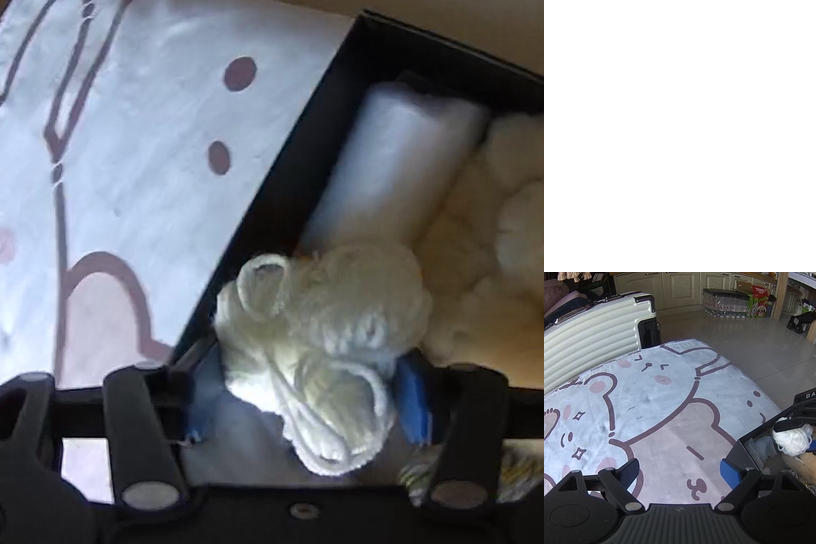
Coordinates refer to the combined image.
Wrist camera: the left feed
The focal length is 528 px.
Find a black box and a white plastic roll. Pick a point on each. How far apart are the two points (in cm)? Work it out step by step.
Black box: at (278, 178), depth ≈ 16.7 cm
White plastic roll: at (391, 163), depth ≈ 16.6 cm
Offset across the image ≈ 3.6 cm
Depth offset = 16.7 - 16.6 = 0.1 cm
Distance = √(offset across the image² + depth offset²) = √(3.6² + 0.1²) = 3.6 cm
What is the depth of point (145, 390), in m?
0.087
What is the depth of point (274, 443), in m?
0.189
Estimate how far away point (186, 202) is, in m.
0.263
